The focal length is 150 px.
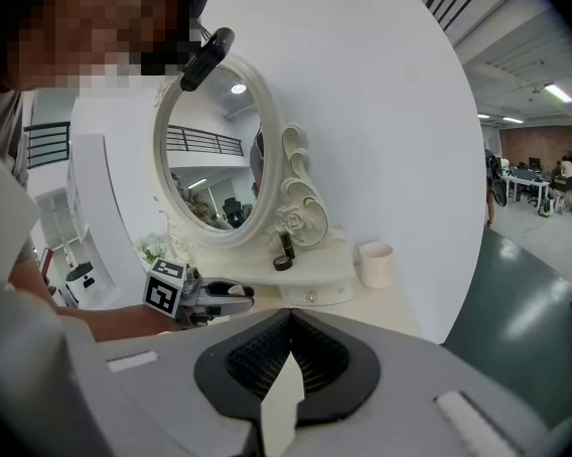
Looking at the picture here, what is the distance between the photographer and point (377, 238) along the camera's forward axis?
40.5cm

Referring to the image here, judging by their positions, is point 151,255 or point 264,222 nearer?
point 264,222

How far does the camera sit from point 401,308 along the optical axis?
252 mm

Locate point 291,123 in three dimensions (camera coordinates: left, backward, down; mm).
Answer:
(-12, -337, -262)

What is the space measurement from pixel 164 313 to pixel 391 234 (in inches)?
22.49

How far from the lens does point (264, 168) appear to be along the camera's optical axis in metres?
0.39

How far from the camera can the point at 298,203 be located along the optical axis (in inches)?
15.77

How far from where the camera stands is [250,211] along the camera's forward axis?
501 millimetres

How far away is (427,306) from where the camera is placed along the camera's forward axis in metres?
0.38

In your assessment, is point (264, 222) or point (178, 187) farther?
point (178, 187)

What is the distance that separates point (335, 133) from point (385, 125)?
0.14 metres

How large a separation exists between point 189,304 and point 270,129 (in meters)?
0.43

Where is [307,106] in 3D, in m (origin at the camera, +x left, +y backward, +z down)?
(-0.054, -0.339, -0.323)

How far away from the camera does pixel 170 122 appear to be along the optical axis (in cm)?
46.8

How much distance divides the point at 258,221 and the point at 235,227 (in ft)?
0.43

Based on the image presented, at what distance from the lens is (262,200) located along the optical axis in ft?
1.37

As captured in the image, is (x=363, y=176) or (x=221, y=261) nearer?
(x=363, y=176)

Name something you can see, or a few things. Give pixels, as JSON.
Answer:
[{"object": "oval mirror", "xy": [215, 163]}]
